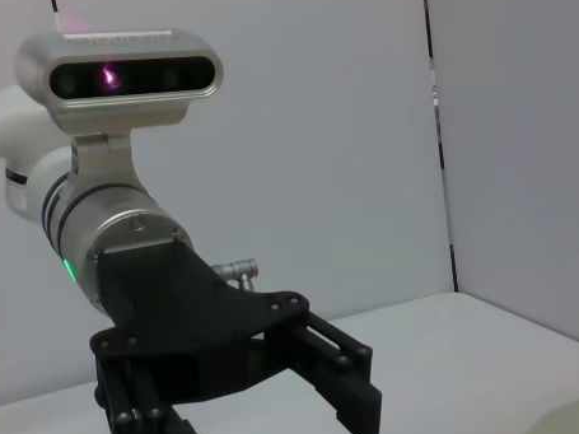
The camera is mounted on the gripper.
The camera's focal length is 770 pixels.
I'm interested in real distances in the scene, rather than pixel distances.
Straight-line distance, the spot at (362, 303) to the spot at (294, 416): 28.4 cm.
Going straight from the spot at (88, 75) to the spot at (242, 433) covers 43.5 cm.
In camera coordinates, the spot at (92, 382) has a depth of 86.8 cm.
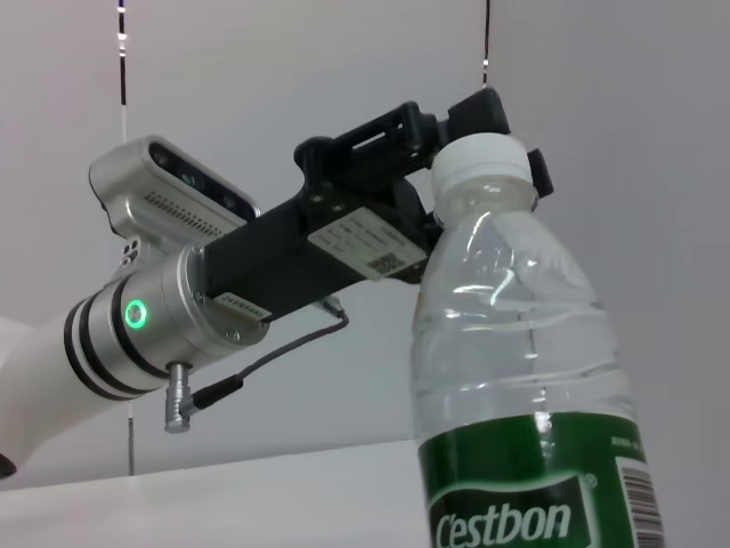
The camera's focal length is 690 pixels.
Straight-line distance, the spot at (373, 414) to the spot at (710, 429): 39.6 cm.
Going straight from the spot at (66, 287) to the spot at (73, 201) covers 8.7 cm.
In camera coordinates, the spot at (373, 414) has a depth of 84.3 cm.
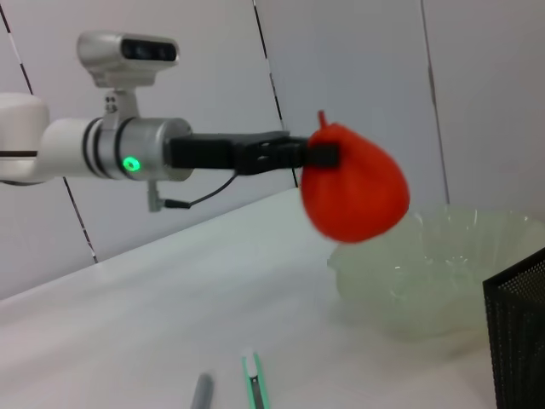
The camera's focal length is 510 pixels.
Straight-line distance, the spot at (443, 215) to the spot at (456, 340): 18.7 cm.
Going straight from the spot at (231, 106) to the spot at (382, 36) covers 35.1 cm.
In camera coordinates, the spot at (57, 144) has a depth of 46.0 cm.
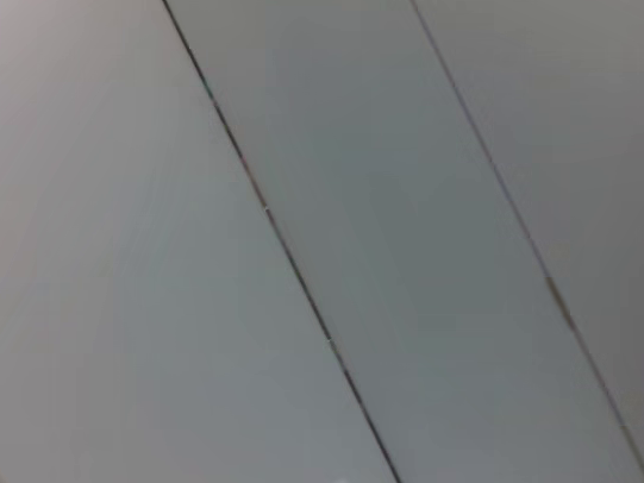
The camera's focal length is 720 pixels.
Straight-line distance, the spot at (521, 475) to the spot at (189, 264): 44.8 cm.
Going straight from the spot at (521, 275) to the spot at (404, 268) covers 16.1 cm.
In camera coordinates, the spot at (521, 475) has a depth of 71.2 cm.
